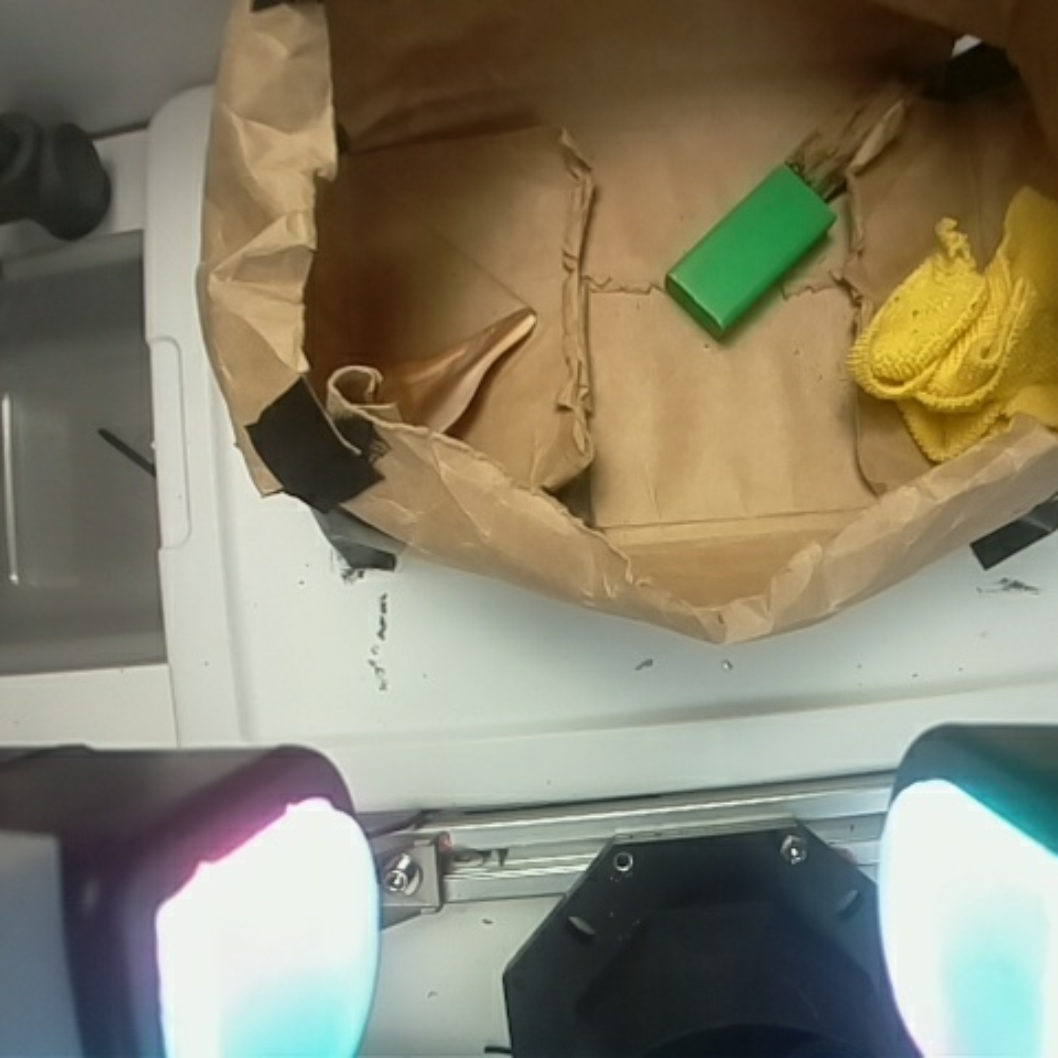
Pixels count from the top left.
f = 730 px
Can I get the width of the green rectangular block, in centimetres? 2.9
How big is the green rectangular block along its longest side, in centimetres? 6.3
